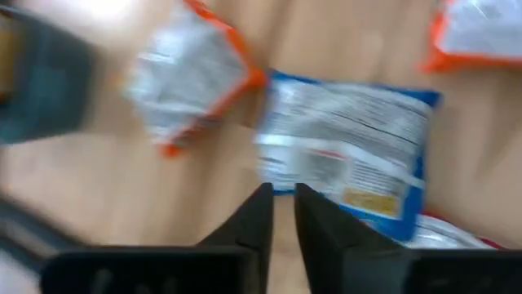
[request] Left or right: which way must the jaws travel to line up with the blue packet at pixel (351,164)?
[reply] right
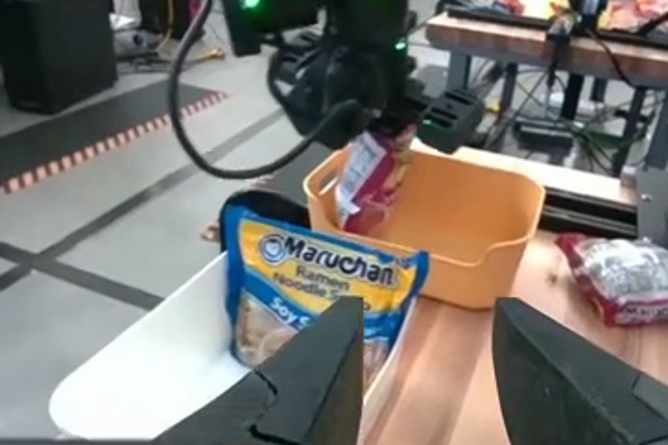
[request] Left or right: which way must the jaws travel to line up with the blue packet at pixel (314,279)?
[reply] left
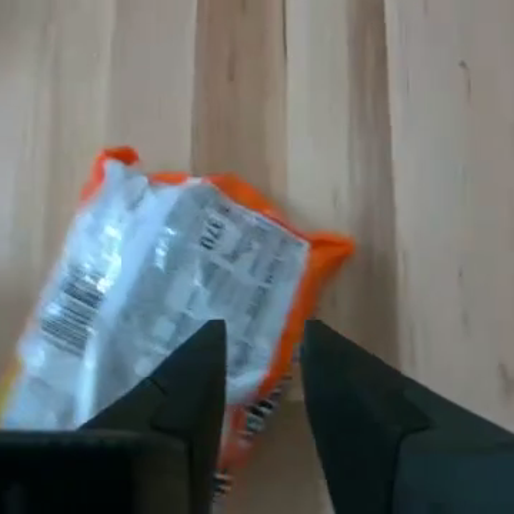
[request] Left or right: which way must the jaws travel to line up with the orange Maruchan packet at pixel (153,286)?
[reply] left
